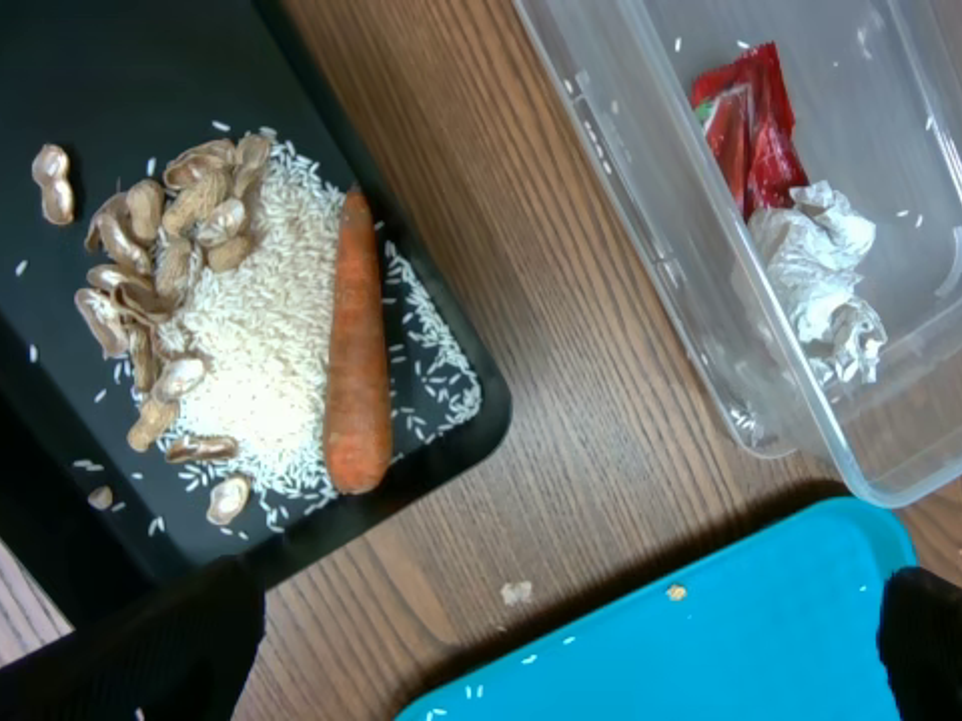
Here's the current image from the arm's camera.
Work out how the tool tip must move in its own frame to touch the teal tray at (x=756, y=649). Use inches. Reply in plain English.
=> The fingertips will meet the teal tray at (x=756, y=649) after a gripper-frame move of 3.9 in right, 8.9 in down and 7.0 in forward.
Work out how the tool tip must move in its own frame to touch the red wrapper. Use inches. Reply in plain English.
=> The fingertips will meet the red wrapper after a gripper-frame move of 2.9 in right, 2.1 in up and 9.6 in forward.
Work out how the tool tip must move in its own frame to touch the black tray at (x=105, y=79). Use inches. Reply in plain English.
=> The fingertips will meet the black tray at (x=105, y=79) after a gripper-frame move of 7.3 in left, 2.4 in up and 8.1 in forward.
